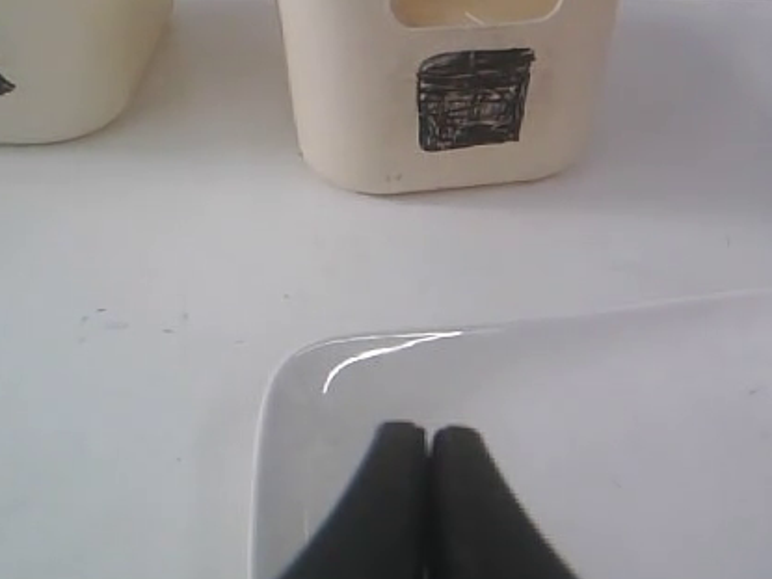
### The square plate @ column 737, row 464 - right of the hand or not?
Yes.

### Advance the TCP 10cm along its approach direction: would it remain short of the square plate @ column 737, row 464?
Yes.

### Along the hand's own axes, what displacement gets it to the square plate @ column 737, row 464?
11.5cm to the right / 11.9cm down / 18.2cm forward.

